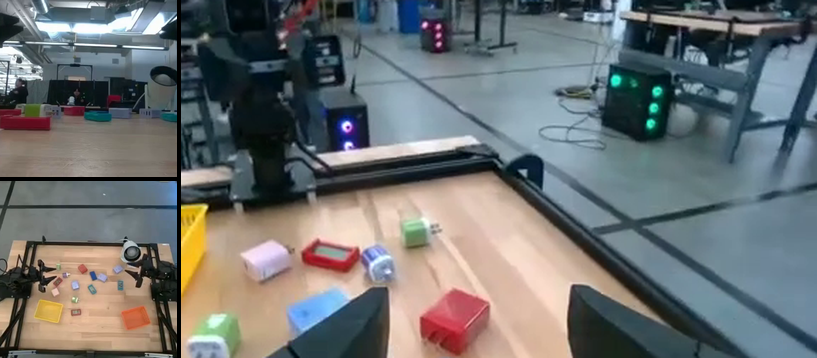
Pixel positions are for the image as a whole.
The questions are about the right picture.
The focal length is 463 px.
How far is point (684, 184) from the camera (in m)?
2.763
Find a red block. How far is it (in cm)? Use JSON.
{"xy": [454, 319], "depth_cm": 43.0}
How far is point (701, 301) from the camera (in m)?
1.809
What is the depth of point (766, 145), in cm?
330.0
